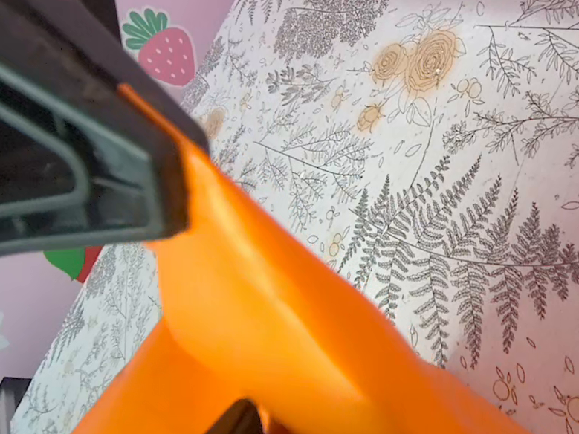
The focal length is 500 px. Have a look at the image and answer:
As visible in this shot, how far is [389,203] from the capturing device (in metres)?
0.290

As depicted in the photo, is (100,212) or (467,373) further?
(467,373)

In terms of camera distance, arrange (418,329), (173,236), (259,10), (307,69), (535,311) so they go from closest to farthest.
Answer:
(173,236), (535,311), (418,329), (307,69), (259,10)

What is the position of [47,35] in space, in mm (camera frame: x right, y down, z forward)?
(-34, -26, 87)

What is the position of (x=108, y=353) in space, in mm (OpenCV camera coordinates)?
(-148, 109, 538)

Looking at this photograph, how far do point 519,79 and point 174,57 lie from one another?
515mm

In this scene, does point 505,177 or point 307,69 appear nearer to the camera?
point 505,177

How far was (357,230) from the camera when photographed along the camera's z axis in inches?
12.04

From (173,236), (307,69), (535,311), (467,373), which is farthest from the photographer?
(307,69)

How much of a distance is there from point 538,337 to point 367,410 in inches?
5.76

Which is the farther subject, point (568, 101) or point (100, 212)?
point (568, 101)

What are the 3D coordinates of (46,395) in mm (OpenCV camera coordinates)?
(-222, 159, 622)

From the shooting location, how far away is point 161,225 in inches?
3.31

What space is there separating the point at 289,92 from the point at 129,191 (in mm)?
359

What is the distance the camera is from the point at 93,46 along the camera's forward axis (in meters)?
0.087

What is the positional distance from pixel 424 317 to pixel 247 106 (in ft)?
0.961

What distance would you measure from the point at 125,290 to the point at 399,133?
34.2cm

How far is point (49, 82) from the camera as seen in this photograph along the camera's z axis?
0.262 feet

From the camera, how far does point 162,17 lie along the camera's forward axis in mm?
649

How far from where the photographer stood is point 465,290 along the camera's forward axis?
23.0 cm

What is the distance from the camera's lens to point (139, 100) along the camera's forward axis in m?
0.081

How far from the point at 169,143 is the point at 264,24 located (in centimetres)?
47.0

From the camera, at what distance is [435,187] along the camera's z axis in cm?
26.4
